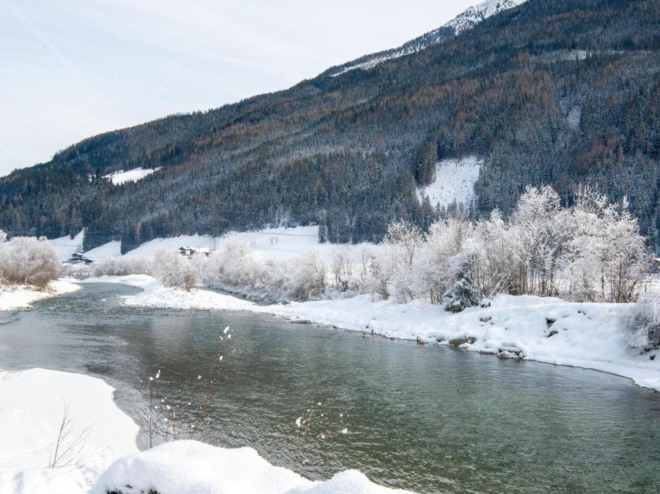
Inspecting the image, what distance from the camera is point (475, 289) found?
40.9 metres

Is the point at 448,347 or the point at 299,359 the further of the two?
the point at 448,347

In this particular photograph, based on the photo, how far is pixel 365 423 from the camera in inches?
593

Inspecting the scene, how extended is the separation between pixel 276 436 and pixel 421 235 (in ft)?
155

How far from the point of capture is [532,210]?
136ft

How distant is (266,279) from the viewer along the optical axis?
69.8 meters

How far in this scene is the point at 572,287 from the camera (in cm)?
3856

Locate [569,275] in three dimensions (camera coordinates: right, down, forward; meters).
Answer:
(20.36, 2.66, 38.75)

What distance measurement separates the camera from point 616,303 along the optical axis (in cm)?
3015

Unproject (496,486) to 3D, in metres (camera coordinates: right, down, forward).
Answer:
(4.22, 6.16, 10.97)

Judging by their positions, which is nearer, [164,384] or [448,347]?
[164,384]

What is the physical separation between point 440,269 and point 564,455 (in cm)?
3134

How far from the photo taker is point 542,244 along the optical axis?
39716 millimetres

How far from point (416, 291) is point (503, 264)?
8703 mm

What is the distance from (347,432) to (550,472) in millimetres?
5942

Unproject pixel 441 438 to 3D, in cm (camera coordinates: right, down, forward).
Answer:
(364, 632, 1409)

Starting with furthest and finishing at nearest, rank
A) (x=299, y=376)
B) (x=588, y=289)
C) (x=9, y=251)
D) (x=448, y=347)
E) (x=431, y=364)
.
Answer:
(x=9, y=251) > (x=588, y=289) > (x=448, y=347) > (x=431, y=364) > (x=299, y=376)

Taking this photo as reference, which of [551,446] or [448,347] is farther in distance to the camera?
[448,347]

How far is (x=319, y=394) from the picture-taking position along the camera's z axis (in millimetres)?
18466

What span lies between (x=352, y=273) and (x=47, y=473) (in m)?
57.4

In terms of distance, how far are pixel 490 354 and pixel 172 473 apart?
2695cm

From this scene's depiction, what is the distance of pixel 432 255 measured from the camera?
46.0 meters

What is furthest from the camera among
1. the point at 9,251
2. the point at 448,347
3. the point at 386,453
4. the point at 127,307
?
the point at 9,251
